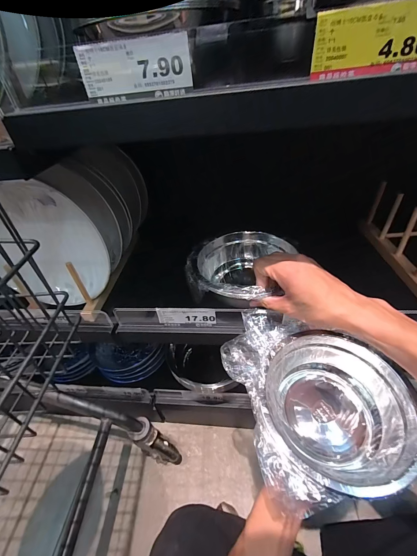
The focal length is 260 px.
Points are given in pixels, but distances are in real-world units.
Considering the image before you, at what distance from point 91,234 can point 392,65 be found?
407mm

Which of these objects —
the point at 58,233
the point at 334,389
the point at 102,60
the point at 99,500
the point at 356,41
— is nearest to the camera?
the point at 356,41

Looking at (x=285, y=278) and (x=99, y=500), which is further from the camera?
(x=99, y=500)

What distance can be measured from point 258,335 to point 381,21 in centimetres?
31.8

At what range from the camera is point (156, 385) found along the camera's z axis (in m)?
0.58

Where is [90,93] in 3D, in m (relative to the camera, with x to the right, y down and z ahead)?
(-0.101, -0.158, 0.223)

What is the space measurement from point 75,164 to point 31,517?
73.8 cm

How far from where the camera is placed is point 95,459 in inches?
18.77

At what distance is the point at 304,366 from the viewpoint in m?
0.38

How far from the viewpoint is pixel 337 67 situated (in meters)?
0.20

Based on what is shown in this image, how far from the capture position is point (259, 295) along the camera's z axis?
35.5 centimetres

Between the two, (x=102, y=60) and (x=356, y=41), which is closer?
(x=356, y=41)

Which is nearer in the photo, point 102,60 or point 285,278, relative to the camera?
point 102,60

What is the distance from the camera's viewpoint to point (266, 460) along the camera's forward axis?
0.27 metres

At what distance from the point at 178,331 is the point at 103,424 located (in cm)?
27.7

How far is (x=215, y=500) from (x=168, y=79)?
2.385ft

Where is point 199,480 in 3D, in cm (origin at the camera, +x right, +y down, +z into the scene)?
(-2.1, 45.7, 58.1)

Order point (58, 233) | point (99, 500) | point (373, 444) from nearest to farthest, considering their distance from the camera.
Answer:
point (373, 444), point (58, 233), point (99, 500)

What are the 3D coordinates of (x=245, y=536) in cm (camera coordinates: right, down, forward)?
(4.4, 30.7, 30.6)

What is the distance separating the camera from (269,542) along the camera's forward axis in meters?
0.30

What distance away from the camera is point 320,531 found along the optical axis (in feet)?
1.65

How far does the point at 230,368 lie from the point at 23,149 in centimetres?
33.4

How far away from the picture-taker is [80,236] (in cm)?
42.4
